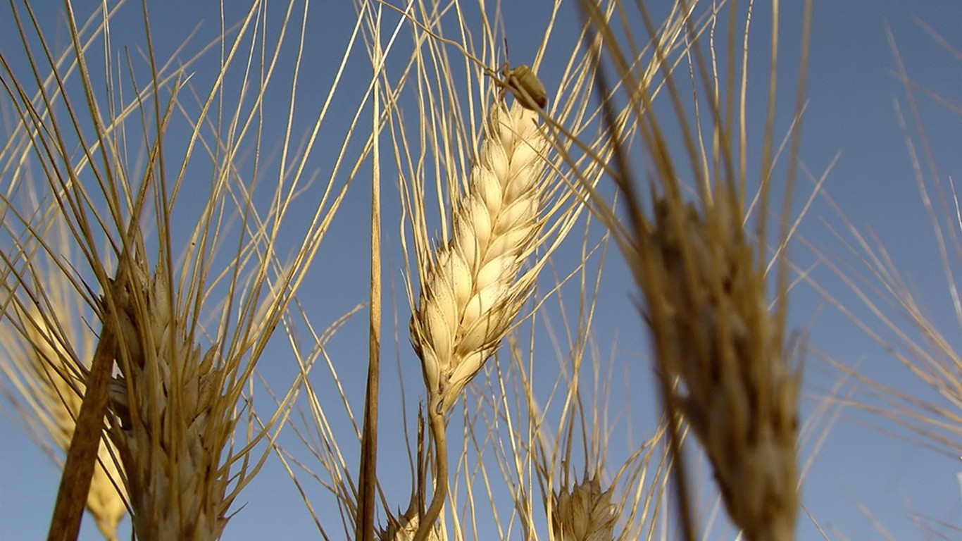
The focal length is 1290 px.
the wheat husk seen at 725,358 distance to camera (millimeters) ... 218
the surface at 744,306 depth from viewpoint (millimeters) ... 224
depth at the surface at 699,386 (millimeters) ... 220
